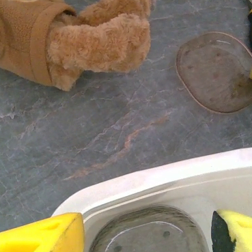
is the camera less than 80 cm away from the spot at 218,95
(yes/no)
yes
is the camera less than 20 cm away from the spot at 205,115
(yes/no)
no
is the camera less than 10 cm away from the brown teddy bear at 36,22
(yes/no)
no
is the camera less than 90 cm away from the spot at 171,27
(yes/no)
yes
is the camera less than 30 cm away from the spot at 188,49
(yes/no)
no
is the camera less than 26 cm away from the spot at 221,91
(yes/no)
no
